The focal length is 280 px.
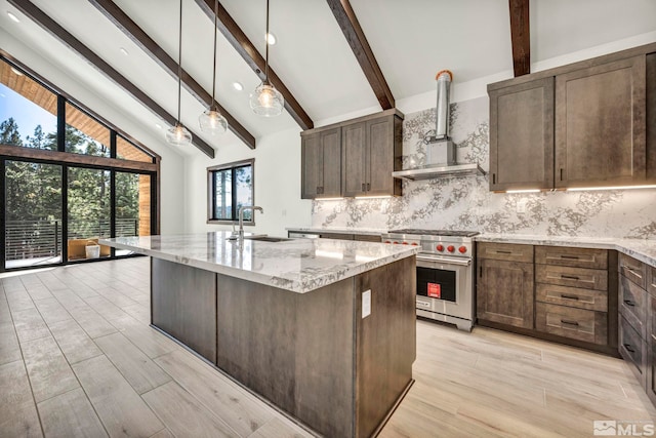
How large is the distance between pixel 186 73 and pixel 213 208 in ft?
10.7

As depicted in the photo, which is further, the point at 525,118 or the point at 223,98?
the point at 223,98

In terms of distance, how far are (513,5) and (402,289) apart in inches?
105

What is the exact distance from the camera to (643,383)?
5.78 ft

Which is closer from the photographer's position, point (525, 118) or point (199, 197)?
point (525, 118)

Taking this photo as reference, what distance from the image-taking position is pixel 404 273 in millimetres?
1755

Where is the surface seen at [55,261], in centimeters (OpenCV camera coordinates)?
(-535, 83, 557)

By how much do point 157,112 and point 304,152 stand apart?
3357 millimetres

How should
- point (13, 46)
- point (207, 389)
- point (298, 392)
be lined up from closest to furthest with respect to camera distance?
1. point (298, 392)
2. point (207, 389)
3. point (13, 46)

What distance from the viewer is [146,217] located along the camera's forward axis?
6.95 metres

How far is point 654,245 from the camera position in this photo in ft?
6.81

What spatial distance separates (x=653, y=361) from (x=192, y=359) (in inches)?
116

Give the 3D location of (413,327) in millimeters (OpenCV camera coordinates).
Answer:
(575, 730, 1903)

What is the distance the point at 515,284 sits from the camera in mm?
2572

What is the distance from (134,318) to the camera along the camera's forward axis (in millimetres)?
2945

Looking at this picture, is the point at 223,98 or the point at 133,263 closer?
the point at 223,98

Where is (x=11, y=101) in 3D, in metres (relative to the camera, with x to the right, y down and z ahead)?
(-5.78, -2.16, 5.18)

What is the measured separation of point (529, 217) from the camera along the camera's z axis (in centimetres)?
303

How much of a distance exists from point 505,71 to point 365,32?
5.35 ft

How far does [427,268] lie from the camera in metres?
2.94

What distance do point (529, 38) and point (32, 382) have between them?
4.83 m

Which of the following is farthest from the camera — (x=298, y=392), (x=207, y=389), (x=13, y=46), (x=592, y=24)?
(x=13, y=46)

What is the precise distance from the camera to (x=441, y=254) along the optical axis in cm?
286
